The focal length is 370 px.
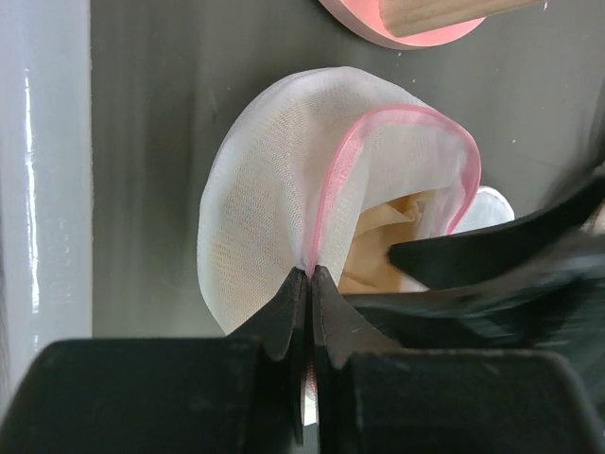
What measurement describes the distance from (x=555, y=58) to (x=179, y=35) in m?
0.31

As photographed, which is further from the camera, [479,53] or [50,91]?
[479,53]

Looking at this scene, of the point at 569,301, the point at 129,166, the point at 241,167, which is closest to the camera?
the point at 569,301

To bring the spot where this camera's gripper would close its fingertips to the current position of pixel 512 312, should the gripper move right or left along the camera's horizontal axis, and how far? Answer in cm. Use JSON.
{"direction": "right", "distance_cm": 6.4}

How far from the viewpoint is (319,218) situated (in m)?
0.15

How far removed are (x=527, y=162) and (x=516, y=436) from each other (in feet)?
1.20

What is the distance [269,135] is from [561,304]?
0.385 feet

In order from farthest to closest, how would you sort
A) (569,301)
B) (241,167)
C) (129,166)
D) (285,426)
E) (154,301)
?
1. (154,301)
2. (129,166)
3. (241,167)
4. (569,301)
5. (285,426)

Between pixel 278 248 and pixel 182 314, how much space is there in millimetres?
98

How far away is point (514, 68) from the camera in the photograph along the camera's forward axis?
295 mm

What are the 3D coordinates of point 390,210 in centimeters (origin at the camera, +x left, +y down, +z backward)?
(-5.1, -1.1, -22.6)

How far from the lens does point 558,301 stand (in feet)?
0.35

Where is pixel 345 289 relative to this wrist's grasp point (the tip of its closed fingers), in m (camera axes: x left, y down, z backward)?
(-0.022, 0.018, -0.073)

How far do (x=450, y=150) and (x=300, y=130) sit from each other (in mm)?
96

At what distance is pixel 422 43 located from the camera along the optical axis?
0.695 feet

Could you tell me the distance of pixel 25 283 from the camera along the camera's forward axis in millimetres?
84

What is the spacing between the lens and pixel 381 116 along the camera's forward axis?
169mm

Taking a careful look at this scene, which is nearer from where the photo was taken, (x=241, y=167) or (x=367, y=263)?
(x=241, y=167)

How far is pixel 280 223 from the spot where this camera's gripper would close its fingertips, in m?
0.02

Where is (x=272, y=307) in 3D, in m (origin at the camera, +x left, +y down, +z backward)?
(0.009, 0.022, -0.099)

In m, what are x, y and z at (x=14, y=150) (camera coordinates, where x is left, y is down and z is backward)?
(0.062, -0.016, -0.077)

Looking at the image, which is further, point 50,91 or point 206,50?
point 206,50

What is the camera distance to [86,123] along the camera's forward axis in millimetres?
81

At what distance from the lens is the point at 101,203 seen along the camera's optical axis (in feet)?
0.59

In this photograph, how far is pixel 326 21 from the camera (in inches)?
8.24

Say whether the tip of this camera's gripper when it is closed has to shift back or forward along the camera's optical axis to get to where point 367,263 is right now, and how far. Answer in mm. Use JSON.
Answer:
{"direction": "forward", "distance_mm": 84}

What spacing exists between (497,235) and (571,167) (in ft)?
0.83
